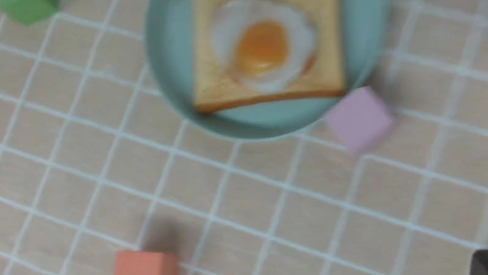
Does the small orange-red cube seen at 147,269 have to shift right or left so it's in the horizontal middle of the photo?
right
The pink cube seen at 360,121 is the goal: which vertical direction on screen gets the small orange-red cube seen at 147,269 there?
up
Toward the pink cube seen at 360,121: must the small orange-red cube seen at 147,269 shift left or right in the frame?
right
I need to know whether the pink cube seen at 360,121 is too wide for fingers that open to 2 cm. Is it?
Yep.
